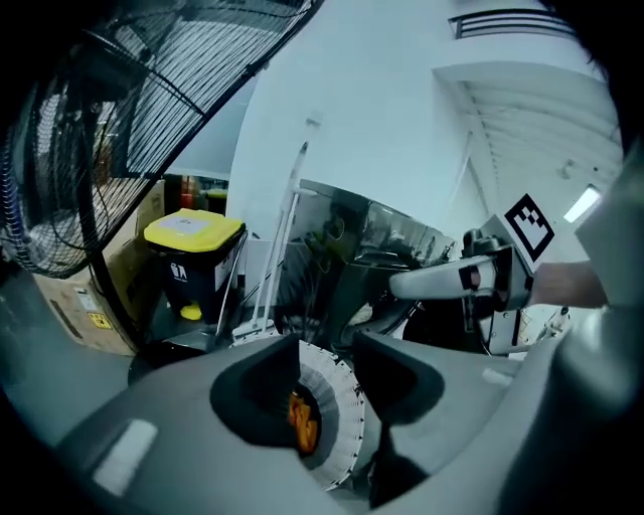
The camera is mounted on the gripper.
<question>For this image, determine the depth of the spot at pixel (238, 262). Use centimeters. Number only.</question>
<answer>90.6</answer>
<question>How do the spot at pixel (371, 129) and the spot at pixel (349, 267) compare, which is closer to the camera?</question>
<answer>spot at pixel (349, 267)</answer>
<question>How much is the distance from the spot at pixel (349, 267) to the spot at pixel (224, 261), in centimeters? Number only.</question>
<answer>65.1</answer>
<question>Can you tell how much farther the camera is from the spot at pixel (224, 261) than from the spot at pixel (434, 264), in centimeters? Number only.</question>
<answer>21.2</answer>
